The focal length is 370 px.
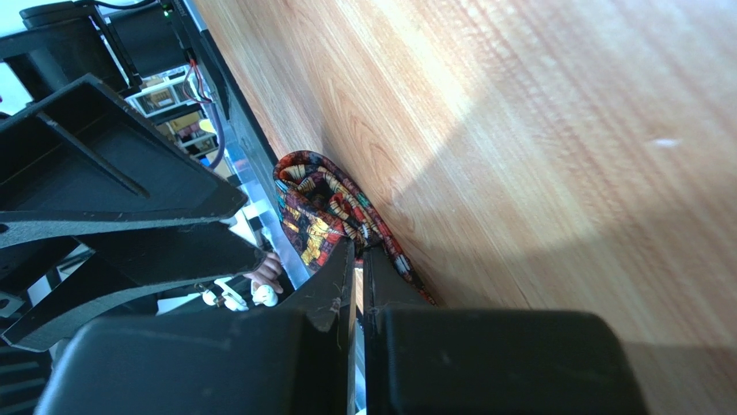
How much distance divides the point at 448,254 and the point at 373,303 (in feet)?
0.10

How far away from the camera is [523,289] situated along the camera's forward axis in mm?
79

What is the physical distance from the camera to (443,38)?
67 millimetres

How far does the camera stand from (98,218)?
13.6 centimetres

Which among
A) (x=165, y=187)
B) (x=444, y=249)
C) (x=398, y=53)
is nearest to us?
(x=398, y=53)

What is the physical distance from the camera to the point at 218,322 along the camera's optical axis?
0.111 feet

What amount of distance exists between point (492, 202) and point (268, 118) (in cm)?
20.8

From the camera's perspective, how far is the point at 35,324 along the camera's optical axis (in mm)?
178

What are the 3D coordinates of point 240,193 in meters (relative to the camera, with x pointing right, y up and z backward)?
(-0.051, 0.005, -0.152)

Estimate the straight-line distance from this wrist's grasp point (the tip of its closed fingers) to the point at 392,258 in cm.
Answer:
1.9

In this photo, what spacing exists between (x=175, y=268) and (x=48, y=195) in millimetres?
68

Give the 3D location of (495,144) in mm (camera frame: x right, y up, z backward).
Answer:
(24, 11, -67)

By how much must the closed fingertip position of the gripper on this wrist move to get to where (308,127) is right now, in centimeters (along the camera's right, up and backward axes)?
(-2.5, 5.4, -2.4)

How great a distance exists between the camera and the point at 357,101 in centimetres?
11.2

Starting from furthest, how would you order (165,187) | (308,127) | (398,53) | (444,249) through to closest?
(308,127) → (165,187) → (444,249) → (398,53)

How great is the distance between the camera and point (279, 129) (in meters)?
0.23

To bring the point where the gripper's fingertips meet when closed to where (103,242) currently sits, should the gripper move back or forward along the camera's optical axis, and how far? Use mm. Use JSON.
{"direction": "forward", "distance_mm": 44}

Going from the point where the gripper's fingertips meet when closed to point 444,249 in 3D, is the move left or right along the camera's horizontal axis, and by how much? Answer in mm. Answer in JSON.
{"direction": "right", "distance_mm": 23}

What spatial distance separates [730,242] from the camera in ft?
0.13

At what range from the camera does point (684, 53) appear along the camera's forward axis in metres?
0.04

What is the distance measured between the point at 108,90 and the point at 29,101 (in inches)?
10.62

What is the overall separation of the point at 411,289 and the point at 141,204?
11.1cm

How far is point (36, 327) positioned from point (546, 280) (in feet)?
0.74

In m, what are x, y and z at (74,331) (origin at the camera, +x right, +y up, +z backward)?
(-0.155, -0.067, -0.197)

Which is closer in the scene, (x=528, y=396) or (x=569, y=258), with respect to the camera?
(x=528, y=396)

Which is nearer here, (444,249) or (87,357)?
(87,357)

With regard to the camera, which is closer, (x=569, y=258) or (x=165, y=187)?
(x=569, y=258)
